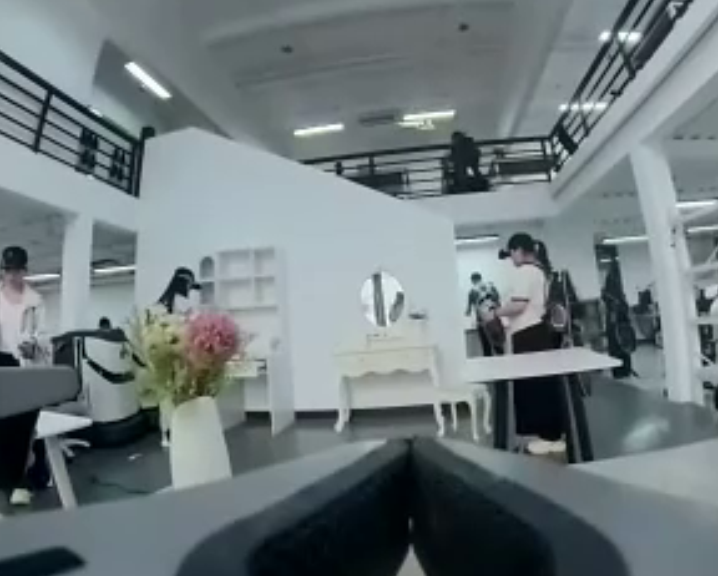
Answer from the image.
What's the camera's distance to the point at (711, 422)? Roughly is fine. Reply in plain English.
Answer:
About 2.0 meters.
I need to know if the point at (691, 21) is closer than 0.85 meters to the camera.
Answer:
no
Say how much deeper the point at (522, 103) sits than the point at (223, 280). Roughly is fine. Reply in plain English.
Answer:
By about 1.9 meters.
How far apart, point to point, are the point at (522, 103) and the point at (223, 280)? Roughly is fine. Reply in plain English.
Answer:
About 5.8 meters, straight-line.
What's the camera depth reading for the point at (694, 300)? Roughly is fine. Reply in plain English.
Answer:
It's 2.4 meters away.
Is the point at (517, 118) more distant from the camera than 3 meters?
Answer:
yes
